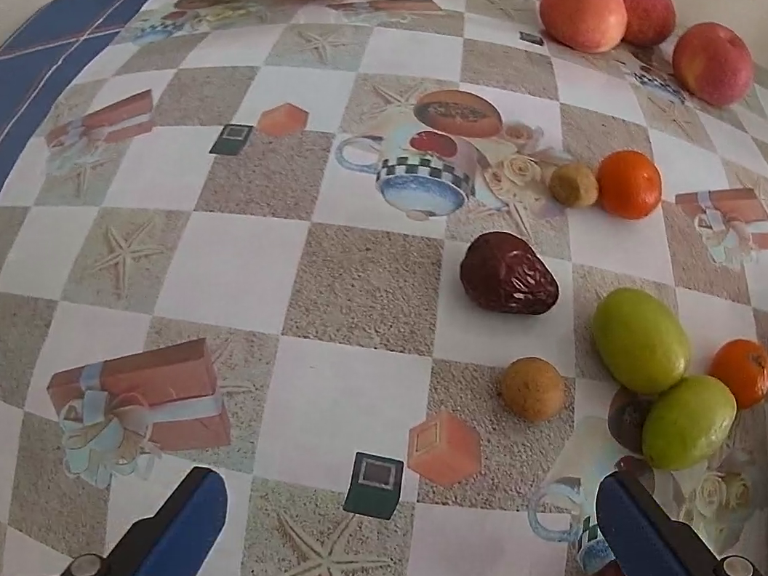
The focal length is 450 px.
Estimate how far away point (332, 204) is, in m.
0.212
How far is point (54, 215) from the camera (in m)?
0.199
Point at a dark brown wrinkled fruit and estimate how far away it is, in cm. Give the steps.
Position in the image: (502, 272)
Opposite edges: (506, 312), (513, 235)
Size in the image = sqrt((513 - 506)^2 + (312 - 235)^2) = 77 px
Physical size ≈ 3.2 cm
Depth = focal length * physical size / size in the image = 450 * 3.2 / 77 = 18.7 cm
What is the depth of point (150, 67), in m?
0.245
